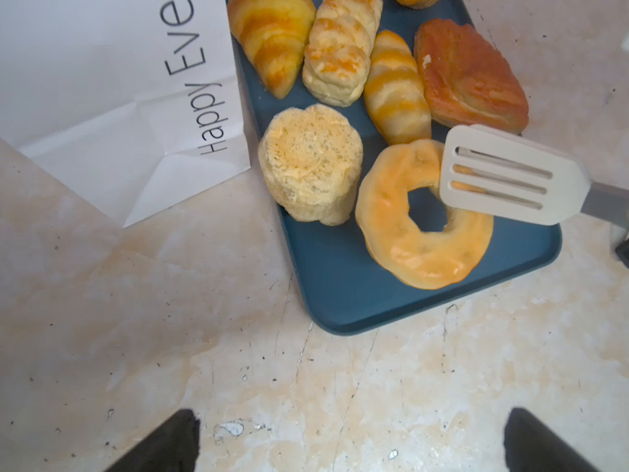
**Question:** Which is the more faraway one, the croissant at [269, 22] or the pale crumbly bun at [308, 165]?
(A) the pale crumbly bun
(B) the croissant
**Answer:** B

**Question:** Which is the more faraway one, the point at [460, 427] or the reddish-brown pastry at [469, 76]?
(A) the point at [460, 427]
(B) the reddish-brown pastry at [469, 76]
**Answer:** B

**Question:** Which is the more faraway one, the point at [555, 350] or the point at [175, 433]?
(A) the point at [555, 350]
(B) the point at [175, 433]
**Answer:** A

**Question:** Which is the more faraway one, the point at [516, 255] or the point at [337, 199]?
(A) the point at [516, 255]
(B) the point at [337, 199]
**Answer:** A

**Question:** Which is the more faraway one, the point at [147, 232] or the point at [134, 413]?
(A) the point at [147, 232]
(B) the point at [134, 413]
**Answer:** A

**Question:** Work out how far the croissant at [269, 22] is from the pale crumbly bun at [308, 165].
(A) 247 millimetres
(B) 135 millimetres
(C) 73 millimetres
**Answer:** B

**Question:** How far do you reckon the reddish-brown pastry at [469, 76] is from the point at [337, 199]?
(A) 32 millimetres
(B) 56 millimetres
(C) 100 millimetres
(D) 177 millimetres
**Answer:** D

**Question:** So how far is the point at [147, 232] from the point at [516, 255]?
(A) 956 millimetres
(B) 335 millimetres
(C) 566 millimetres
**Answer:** B

